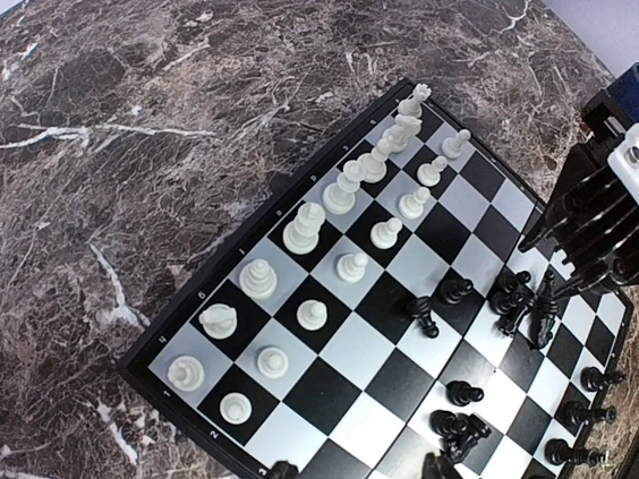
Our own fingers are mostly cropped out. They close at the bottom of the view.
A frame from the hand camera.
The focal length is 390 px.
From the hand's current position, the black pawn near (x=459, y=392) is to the right.
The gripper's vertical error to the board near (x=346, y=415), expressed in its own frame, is 7cm down.
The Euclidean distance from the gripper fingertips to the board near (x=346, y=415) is 11cm.
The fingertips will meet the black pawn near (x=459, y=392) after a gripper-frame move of 6cm to the right, 6cm down and 10cm forward.
